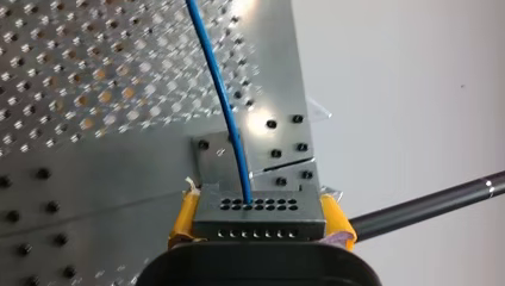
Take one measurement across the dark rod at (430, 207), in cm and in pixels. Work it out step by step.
Physical span ~ 2.8 cm
Opposite edges: (427, 195), (434, 217)
Apparent span = sqrt((434 - 427)**2 + (217 - 195)**2) = 23 px
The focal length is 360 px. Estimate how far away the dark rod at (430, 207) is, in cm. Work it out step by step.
Distance from the camera = focal length * physical span / apparent span = 360 * 2.8 / 23 = 43.8 cm
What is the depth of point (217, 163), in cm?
34.8
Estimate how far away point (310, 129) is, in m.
0.378
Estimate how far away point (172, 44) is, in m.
0.332
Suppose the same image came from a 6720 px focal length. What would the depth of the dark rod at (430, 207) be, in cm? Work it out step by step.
Distance from the camera = focal length * physical span / apparent span = 6720 * 2.8 / 23 = 818.1 cm
